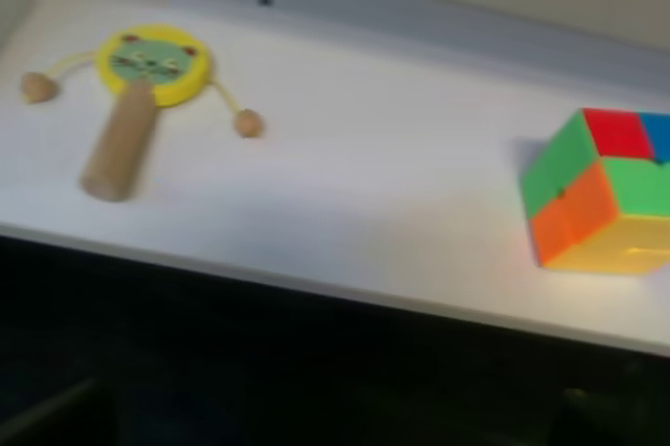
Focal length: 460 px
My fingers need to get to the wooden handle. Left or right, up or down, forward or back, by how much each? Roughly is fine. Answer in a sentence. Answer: Relative to the jaws and in their own frame, the wooden handle is 9 centimetres to the left, 2 centimetres up and 10 centimetres forward.
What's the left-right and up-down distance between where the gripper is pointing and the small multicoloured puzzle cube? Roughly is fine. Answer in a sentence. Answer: Relative to where the gripper currently aims, the small multicoloured puzzle cube lies 10 centimetres to the right and 1 centimetre up.
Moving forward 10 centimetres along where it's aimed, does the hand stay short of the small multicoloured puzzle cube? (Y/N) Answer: N
